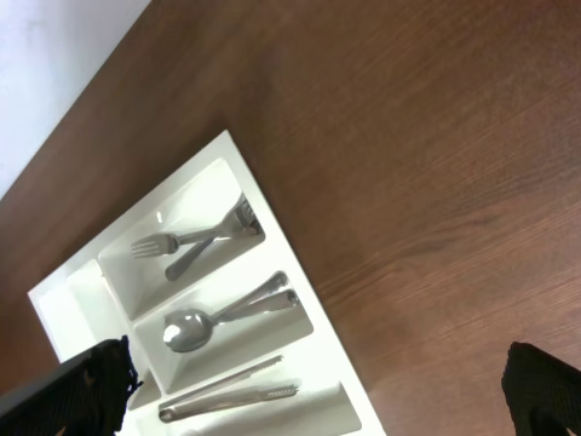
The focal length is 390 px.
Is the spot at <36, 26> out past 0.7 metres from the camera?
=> No.
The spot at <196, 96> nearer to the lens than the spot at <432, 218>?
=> No.
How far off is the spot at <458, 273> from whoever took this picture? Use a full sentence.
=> Relative to the camera, the spot at <458, 273> sits at a depth of 0.355 metres.
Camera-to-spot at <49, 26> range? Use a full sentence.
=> The depth at the spot at <49, 26> is 0.449 metres.
